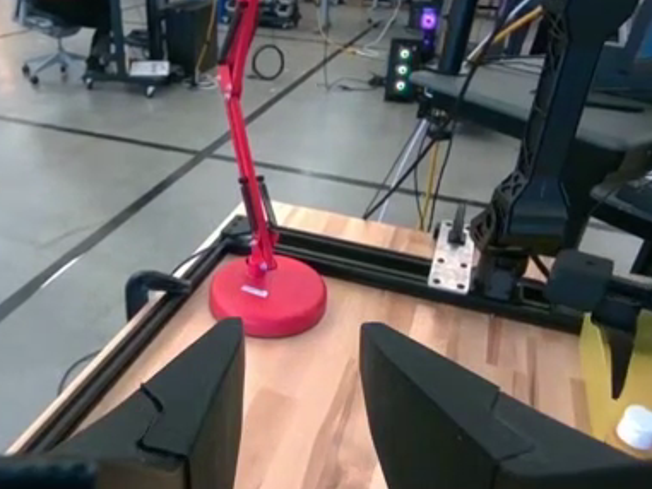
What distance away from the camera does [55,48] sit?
4725mm

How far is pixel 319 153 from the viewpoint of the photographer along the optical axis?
132.21 inches

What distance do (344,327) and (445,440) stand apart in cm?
60.8

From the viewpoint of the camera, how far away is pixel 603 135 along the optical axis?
0.94 m

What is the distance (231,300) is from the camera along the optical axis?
65.9 cm

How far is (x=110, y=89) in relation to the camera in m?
4.08

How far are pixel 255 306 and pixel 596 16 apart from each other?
1.488 ft

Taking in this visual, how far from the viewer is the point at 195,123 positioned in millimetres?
3630

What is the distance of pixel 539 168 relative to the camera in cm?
63.3

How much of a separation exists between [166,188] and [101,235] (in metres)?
0.52

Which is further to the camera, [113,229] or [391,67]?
[391,67]

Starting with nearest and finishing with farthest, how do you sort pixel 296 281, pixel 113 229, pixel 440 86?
pixel 296 281 < pixel 440 86 < pixel 113 229

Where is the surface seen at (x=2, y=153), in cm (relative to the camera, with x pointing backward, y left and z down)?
(-301.1, 188.6, -53.7)

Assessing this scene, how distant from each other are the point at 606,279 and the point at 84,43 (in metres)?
5.07

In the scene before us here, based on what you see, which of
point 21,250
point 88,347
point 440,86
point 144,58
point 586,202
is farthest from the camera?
point 144,58

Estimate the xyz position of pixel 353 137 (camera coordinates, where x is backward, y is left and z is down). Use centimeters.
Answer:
(-362.8, -16.3, -68.9)

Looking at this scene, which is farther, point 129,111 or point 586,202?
point 129,111

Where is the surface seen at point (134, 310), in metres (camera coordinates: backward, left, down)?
(-0.673, 0.242, 0.083)

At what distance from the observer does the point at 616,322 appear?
16.91 inches

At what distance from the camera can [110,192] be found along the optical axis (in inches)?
107.11

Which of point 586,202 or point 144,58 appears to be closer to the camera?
point 586,202

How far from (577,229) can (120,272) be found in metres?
1.69

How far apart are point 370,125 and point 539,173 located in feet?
10.80
